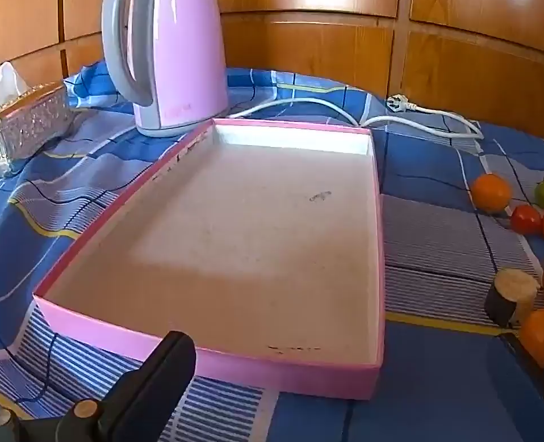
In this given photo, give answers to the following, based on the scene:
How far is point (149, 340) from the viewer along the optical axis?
0.147 meters

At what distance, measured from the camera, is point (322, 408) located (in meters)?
0.143

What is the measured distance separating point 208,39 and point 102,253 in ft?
1.065

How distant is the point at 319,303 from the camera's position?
197 millimetres

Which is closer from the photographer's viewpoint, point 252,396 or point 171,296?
point 252,396

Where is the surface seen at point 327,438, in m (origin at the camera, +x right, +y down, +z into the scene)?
(0.020, 0.095, 0.130)

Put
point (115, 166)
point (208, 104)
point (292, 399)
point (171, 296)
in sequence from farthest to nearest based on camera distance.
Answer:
point (208, 104), point (115, 166), point (171, 296), point (292, 399)

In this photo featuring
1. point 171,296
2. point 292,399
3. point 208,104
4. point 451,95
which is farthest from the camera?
point 451,95

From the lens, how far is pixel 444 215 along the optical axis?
281 millimetres

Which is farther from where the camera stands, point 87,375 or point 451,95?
point 451,95

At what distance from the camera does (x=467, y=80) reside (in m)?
0.502

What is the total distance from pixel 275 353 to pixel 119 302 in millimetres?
103

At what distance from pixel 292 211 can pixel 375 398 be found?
0.167m

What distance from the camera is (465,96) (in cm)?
51.7

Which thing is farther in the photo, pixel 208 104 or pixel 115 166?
pixel 208 104

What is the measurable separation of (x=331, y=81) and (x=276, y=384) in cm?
53.8

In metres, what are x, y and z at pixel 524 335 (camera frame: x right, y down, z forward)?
(0.137, 0.064, 0.148)

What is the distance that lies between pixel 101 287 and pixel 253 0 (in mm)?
543

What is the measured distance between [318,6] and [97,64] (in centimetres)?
49.5

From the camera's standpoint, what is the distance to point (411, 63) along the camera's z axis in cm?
52.0

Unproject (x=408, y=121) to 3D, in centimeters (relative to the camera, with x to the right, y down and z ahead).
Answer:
(16.7, -12.7, 40.2)

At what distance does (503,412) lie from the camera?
0.125 metres

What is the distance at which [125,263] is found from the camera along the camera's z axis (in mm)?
229
